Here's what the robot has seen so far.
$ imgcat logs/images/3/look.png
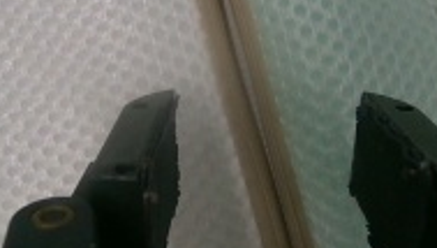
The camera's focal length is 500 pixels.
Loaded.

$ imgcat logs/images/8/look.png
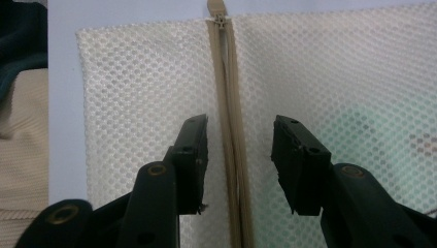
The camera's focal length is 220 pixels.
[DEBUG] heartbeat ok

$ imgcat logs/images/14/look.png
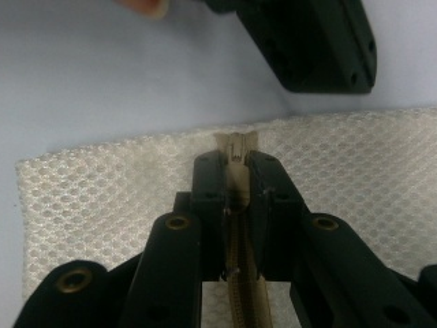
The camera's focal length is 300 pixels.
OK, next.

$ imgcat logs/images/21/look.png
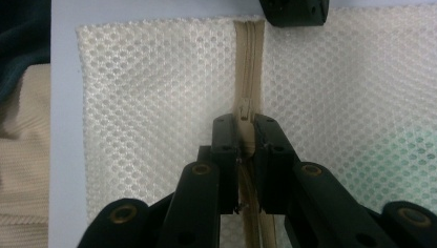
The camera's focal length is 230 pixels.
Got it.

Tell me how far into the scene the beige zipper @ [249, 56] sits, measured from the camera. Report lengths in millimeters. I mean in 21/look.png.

113 mm

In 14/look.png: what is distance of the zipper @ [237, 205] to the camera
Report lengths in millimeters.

87 mm

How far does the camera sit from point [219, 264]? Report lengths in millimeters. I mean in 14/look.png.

66 mm

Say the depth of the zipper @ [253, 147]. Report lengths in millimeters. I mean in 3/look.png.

136 mm

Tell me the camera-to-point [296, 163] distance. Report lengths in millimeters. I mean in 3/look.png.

132 mm

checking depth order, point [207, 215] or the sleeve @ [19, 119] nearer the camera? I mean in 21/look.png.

Point [207, 215]

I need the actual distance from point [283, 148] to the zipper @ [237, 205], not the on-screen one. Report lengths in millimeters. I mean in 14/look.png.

39 mm

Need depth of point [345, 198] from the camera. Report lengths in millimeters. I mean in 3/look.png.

128 mm

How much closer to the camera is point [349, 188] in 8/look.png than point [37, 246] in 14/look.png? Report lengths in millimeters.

46 mm

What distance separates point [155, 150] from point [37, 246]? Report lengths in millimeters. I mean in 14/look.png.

56 mm

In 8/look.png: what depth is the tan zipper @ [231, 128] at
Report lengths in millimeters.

127 mm

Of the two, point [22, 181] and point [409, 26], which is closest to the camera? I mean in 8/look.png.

Point [409, 26]

